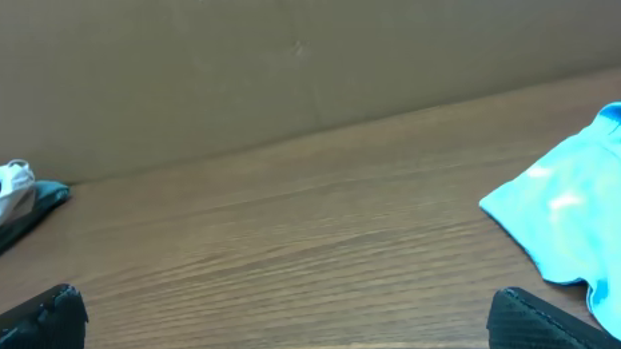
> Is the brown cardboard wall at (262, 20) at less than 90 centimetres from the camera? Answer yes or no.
yes
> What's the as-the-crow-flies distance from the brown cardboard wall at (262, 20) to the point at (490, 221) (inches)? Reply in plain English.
The distance separating the brown cardboard wall at (262, 20) and the point at (490, 221) is roughly 14.7 inches.
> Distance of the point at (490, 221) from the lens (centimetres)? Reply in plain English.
From where the picture was taken, the point at (490, 221) is about 38.4 centimetres away.
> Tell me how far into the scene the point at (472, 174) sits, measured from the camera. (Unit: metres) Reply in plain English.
In camera coordinates, the point at (472, 174) has a depth of 0.449 metres.
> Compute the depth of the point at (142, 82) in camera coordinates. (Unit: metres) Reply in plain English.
The camera is separated from the point at (142, 82) by 0.629 metres.
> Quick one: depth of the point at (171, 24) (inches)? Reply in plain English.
Relative to the camera, the point at (171, 24) sits at a depth of 22.6 inches.
